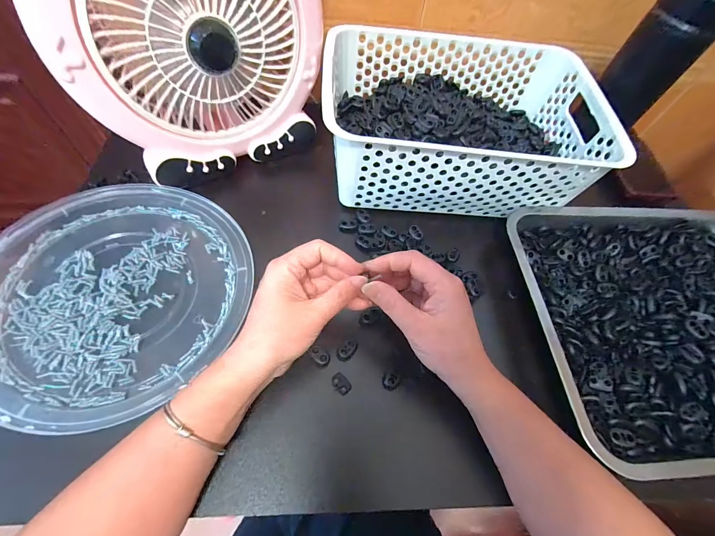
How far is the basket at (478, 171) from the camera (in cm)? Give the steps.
Edge pixels: (322, 118), (630, 138)
Real size ≈ 38.5 cm
Apparent size = sqrt((630 - 322)^2 + (138 - 118)^2) = 309 px
Focal length ≈ 320 px
Depth = focal length * real size / apparent size = 320 * 38.5 / 309 = 39.9 cm
